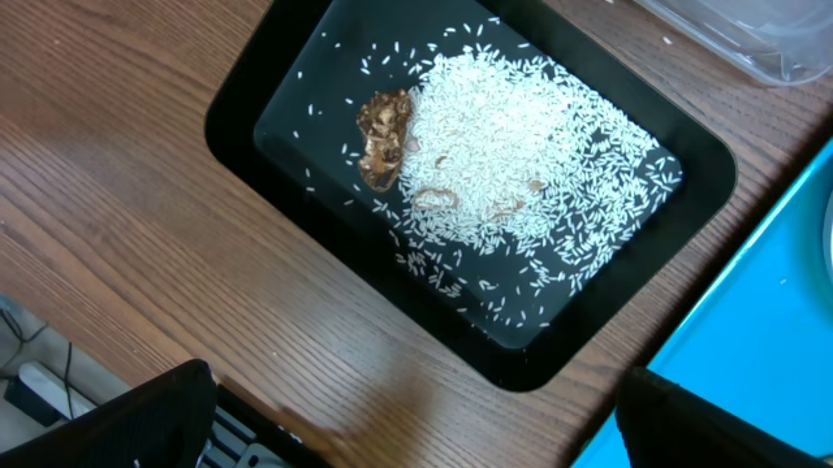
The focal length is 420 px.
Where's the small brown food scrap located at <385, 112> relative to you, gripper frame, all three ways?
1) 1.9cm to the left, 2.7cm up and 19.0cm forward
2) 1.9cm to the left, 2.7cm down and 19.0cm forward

1)

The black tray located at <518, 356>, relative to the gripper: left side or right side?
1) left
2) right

2)

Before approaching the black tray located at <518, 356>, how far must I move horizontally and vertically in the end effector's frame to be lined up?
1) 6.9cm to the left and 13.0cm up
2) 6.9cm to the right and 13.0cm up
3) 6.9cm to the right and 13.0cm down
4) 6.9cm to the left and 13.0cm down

3)

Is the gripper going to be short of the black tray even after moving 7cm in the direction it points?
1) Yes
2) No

1)

